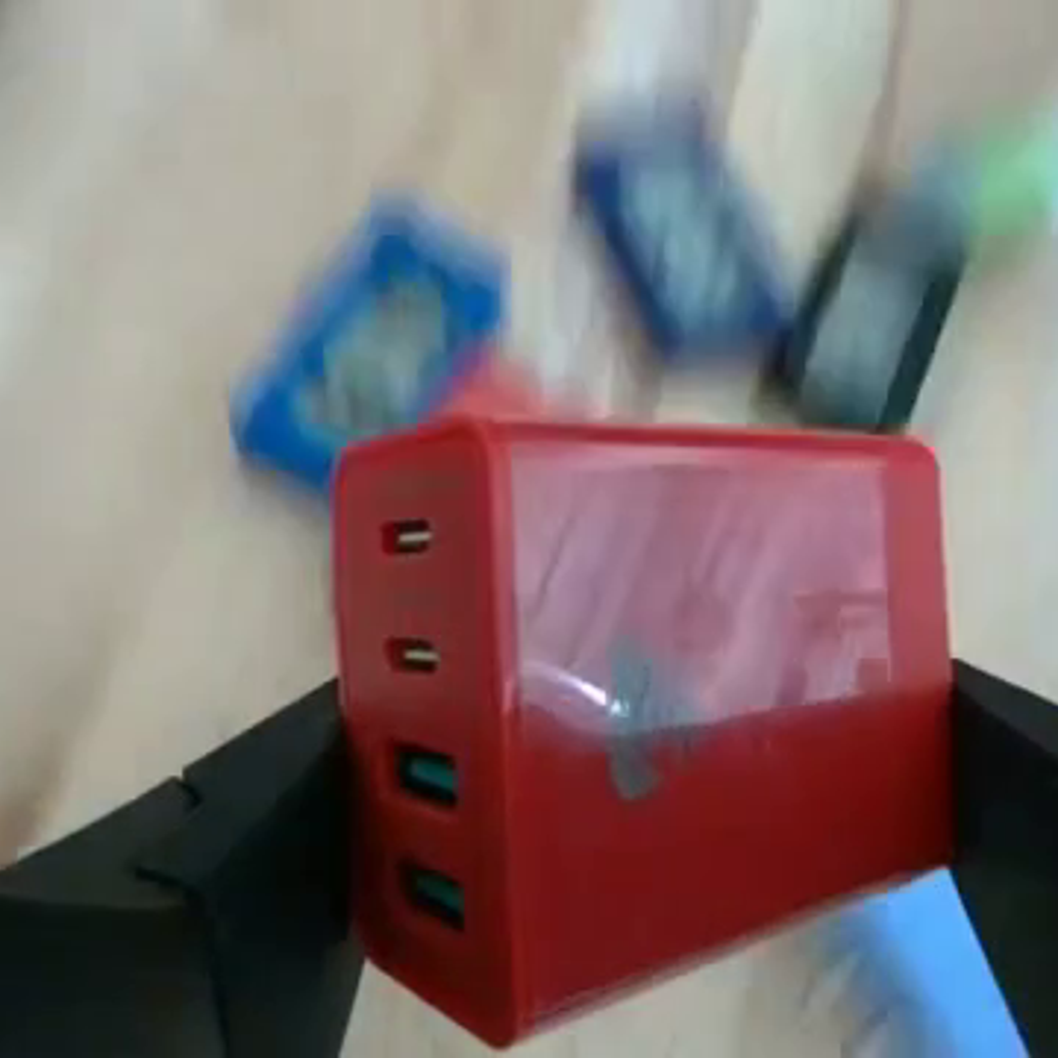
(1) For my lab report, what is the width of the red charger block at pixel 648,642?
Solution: Approximately 5.8 centimetres.
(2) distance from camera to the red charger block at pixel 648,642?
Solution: It's roughly 7.6 centimetres from the lens.
